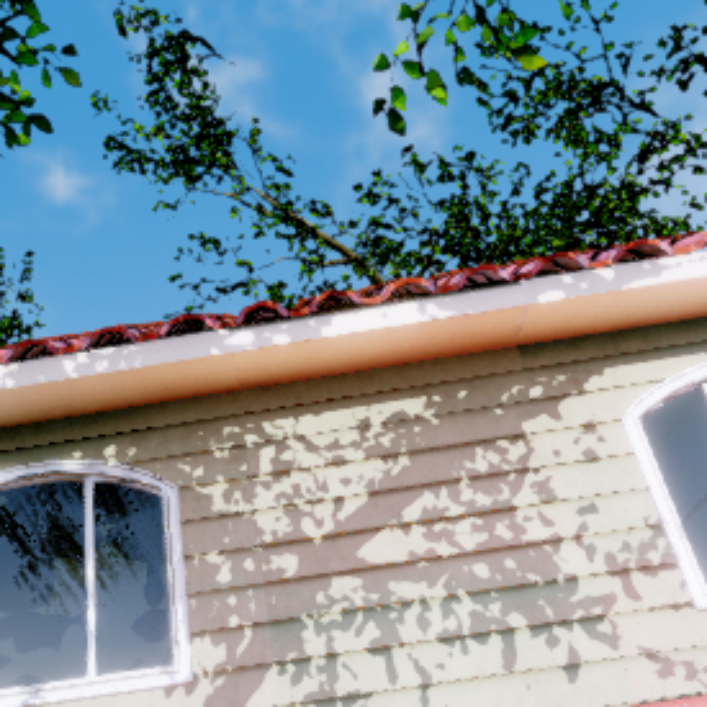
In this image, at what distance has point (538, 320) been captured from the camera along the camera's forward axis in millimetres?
5851

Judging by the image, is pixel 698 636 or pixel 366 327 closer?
pixel 698 636

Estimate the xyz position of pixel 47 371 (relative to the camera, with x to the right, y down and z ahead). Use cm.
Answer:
(-210, 13, 541)

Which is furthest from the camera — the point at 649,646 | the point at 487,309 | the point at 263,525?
the point at 487,309

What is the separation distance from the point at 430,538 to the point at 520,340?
162cm

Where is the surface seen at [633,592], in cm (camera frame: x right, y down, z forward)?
(164, 145, 508)

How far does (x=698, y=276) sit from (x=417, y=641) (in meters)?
3.01

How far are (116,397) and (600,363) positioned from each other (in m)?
3.39

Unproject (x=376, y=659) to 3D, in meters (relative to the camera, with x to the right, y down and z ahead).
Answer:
(0.12, 1.84, 4.84)

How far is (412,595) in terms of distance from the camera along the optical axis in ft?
16.6

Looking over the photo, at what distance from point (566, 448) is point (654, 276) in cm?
128

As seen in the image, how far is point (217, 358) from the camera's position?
5.51m

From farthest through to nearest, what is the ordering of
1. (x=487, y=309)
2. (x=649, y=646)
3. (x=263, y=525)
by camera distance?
(x=487, y=309)
(x=263, y=525)
(x=649, y=646)

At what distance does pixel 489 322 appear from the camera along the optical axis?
5766 millimetres

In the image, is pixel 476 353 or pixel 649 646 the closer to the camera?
pixel 649 646

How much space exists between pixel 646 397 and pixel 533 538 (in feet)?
4.33

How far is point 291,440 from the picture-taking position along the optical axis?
5.65 meters

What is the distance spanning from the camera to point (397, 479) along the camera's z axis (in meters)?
5.48

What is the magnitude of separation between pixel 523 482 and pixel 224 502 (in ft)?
6.42

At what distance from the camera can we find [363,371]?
596 centimetres

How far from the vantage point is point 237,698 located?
4689mm

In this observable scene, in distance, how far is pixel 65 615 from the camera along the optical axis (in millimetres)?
5001
